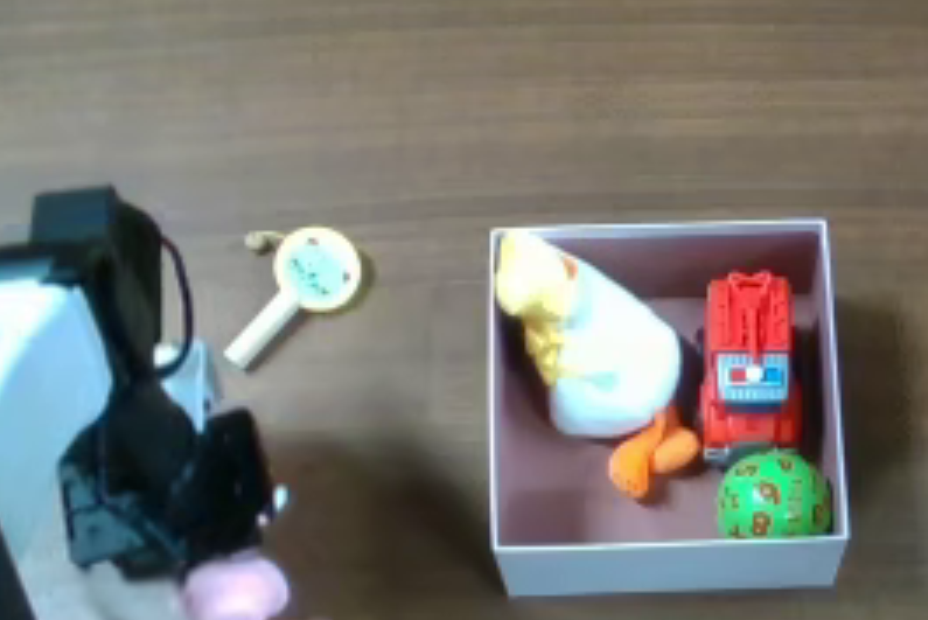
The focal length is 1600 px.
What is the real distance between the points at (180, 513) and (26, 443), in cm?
22.4
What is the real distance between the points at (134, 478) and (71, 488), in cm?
7.4
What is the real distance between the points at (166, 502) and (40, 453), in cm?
19.8
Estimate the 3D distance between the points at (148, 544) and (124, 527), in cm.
1.7
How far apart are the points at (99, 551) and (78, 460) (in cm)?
8.1
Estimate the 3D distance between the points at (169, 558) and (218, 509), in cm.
3.8
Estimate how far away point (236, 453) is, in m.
0.82
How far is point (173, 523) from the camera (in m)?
0.80
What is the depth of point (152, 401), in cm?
73.7
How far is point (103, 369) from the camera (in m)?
0.65
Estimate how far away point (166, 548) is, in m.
0.80
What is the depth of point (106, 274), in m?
0.66
